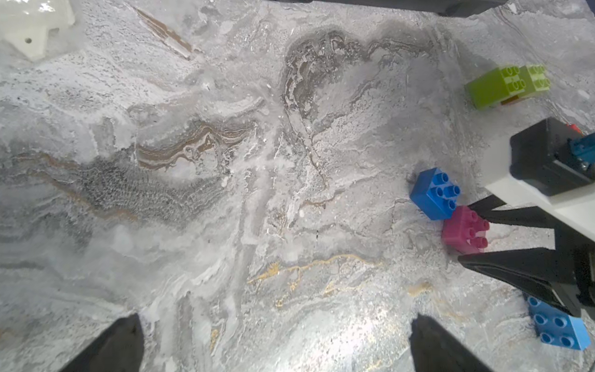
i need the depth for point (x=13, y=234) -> 15.8 centimetres
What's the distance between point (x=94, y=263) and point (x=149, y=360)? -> 5.9 centimetres
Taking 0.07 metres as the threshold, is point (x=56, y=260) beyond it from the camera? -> yep
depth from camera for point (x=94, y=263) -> 17.3 centimetres
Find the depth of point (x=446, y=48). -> 36.7 centimetres
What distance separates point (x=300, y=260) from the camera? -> 23.3 centimetres
